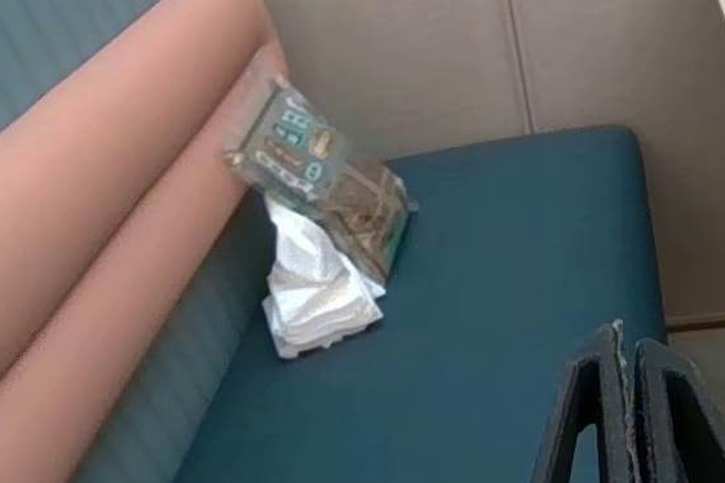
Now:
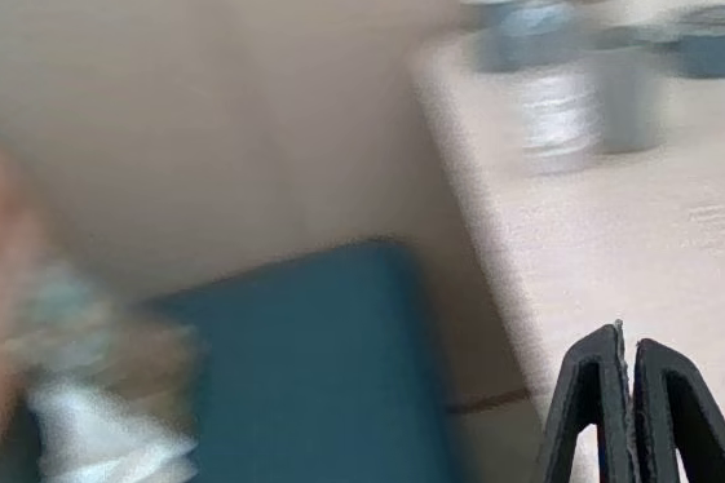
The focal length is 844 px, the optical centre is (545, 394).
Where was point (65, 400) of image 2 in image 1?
[277, 222]
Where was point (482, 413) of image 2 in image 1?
[688, 335]
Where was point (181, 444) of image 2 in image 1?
[374, 288]
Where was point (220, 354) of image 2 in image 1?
[430, 214]
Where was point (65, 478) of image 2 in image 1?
[274, 295]
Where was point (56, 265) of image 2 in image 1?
[290, 95]
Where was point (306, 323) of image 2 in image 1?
[520, 194]
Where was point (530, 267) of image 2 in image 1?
out of view
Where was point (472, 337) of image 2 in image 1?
[685, 251]
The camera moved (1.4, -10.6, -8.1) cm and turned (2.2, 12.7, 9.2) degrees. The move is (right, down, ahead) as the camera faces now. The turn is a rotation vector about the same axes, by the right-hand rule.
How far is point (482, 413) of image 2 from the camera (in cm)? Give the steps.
Same point in image 1: (688, 335)
Lens distortion: small
With the camera's turn undone = (688, 335) rotated by (-2.2, -12.7, -9.2) degrees = (492, 361)
Parallax in y = 361 - 413 = -52 px
Pixels from centre = 361 - 394 = -33 px
Depth = (focal length × move down - pixels from centre × move ahead) / parallax = (844 × (-10.6) - (-33) × (-8.1)) / (-52) = (-8946.4 - 267.3) / (-52) = -9213.7 / (-52) = 177.2 cm
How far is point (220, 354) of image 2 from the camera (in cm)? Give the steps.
Same point in image 1: (430, 214)
Lens distortion: small
With the camera's turn undone = (430, 214) rotated by (-2.2, -12.7, -9.2) degrees = (206, 275)
Parallax in y = 275 - 354 = -79 px
Pixels from centre = 275 - 394 = -119 px
Depth = (focal length × move down - pixels from centre × move ahead) / parallax = (844 × (-10.6) - (-119) × (-8.1)) / (-79) = (-8946.4 - 963.9) / (-79) = -9910.3 / (-79) = 125.4 cm
